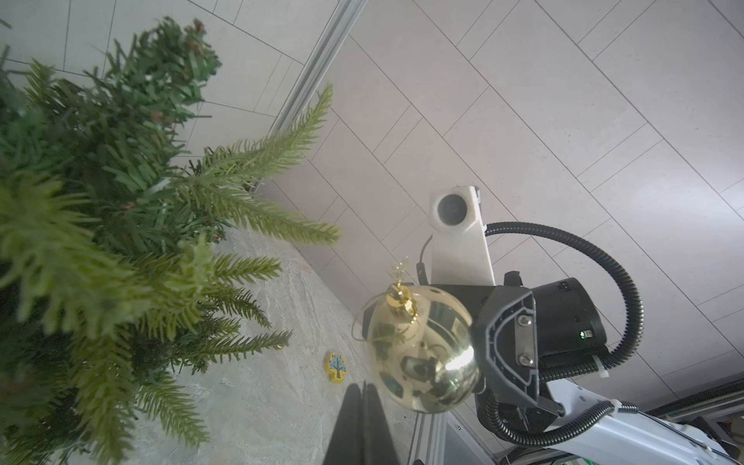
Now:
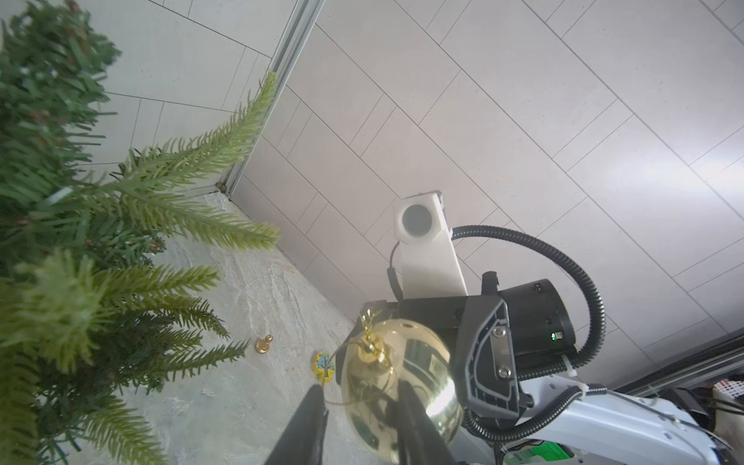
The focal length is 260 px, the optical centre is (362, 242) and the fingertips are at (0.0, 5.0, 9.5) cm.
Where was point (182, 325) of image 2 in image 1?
[225, 313]
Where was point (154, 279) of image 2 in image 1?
[223, 266]
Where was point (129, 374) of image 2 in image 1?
[180, 353]
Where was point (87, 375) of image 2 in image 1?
[146, 351]
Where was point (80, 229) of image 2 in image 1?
[159, 216]
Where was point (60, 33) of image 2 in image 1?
[183, 47]
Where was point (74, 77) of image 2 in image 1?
[186, 84]
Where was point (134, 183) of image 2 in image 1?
[209, 178]
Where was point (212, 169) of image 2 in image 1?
[275, 169]
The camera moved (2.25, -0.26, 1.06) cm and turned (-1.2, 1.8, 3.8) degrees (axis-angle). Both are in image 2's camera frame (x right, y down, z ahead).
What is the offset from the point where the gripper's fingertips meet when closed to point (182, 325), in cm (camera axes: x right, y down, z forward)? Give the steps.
Match in image 1: (225, 313)
Lens distortion: small
With the camera's turn undone = (225, 313) rotated by (1.2, -1.8, -3.8) degrees = (220, 318)
Parallax in x = 220 - 182 = 38 px
Pixels from centre = 220 - 362 = -142 px
Depth = (focal length × move right - pixels from centre × move ahead) / parallax = (260 × 2.25 - (-142) × 1.06) / 38 = (585 - (-150.52)) / 38 = 735.52 / 38 = 19.4 cm
Right of the camera ≈ -13.4 cm
Down from the camera ≈ 5.8 cm
From the fingertips = (right, down, depth) - fingertips = (-13.4, 5.8, 19.4) - (0.0, 5.0, 9.5) = (-13.4, 0.8, 9.9) cm
Is that point where the fingertips would close? no
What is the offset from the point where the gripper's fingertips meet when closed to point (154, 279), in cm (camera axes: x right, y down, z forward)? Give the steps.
Match in image 1: (223, 266)
Lens distortion: small
With the camera's turn undone = (223, 266) rotated by (1.2, -1.8, -3.8) degrees = (214, 270)
Parallax in x = 214 - 154 = 60 px
Pixels from centre = 214 - 362 = -148 px
Depth = (focal length × move right - pixels from centre × move ahead) / parallax = (260 × 2.25 - (-148) × 1.06) / 60 = (585 - (-156.88)) / 60 = 741.88 / 60 = 12.4 cm
Right of the camera ≈ -9.9 cm
Down from the camera ≈ 1.6 cm
From the fingertips = (right, down, depth) - fingertips = (-9.9, 1.6, 12.4) - (0.0, 5.0, 9.5) = (-9.9, -3.4, 2.9) cm
Is that point where the fingertips would close? no
